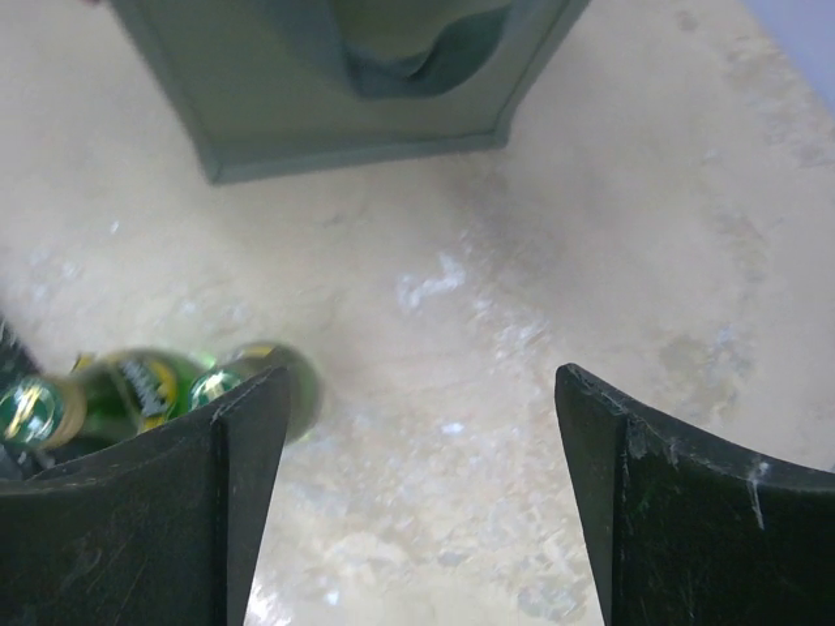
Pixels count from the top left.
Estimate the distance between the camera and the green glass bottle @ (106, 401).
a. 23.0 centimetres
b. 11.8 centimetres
a
